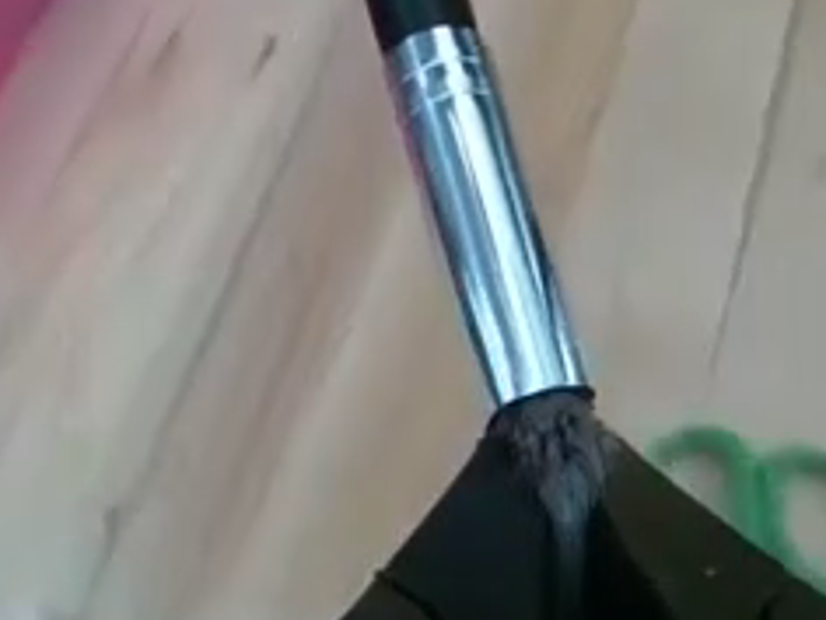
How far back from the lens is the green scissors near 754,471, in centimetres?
Around 26.8 centimetres.
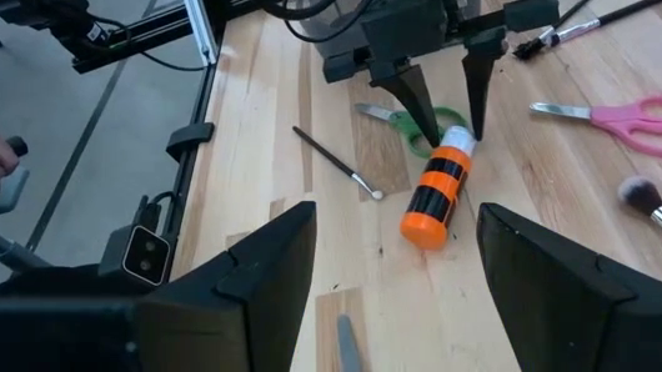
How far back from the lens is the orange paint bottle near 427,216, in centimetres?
Around 29.2 centimetres.
